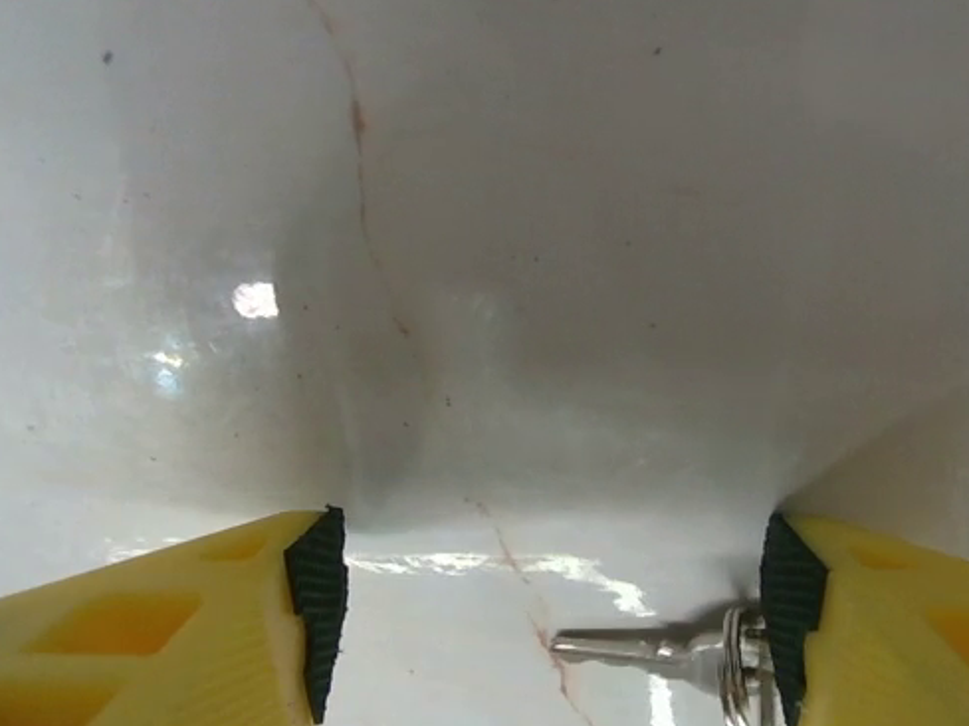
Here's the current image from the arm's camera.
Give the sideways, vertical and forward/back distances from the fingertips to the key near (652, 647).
13 mm right, 17 mm down and 0 mm back
